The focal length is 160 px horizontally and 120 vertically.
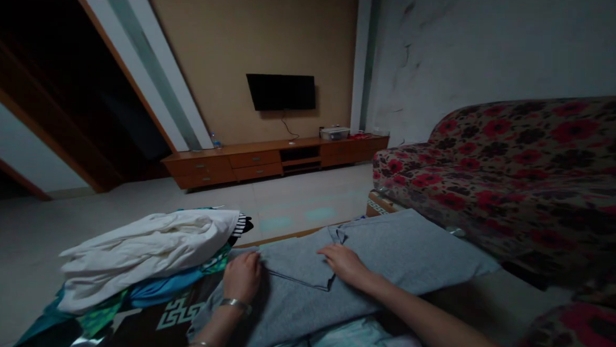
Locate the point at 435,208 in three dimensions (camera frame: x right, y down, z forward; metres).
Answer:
(0.762, 0.275, 0.924)

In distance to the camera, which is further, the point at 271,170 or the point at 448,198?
the point at 271,170

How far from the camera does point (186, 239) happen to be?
1.468 feet

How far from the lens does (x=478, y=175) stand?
97.1cm

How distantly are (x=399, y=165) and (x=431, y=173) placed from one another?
19.9 centimetres

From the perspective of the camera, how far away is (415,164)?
3.889 ft

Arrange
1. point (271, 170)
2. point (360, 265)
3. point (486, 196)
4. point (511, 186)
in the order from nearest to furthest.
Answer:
point (360, 265)
point (486, 196)
point (511, 186)
point (271, 170)

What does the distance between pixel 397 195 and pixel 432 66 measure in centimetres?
162.1

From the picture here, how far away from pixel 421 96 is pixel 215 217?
230.0cm

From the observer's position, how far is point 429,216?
3.456 feet

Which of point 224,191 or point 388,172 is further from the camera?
point 224,191

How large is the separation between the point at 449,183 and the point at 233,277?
3.710 ft

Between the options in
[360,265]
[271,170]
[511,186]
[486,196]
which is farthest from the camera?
[271,170]

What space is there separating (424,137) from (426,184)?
1.244 meters

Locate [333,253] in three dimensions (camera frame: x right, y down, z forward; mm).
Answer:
(58, 244, 362)

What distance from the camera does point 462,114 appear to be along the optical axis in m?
1.201

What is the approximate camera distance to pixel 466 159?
1.179 metres

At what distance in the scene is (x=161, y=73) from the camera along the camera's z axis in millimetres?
1464

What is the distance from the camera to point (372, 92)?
2.192 meters

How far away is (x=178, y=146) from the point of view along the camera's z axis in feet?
6.109

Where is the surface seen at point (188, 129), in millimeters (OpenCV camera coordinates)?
(-1201, -583, 1761)

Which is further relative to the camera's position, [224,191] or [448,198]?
[224,191]

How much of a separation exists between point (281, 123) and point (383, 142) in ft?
4.824
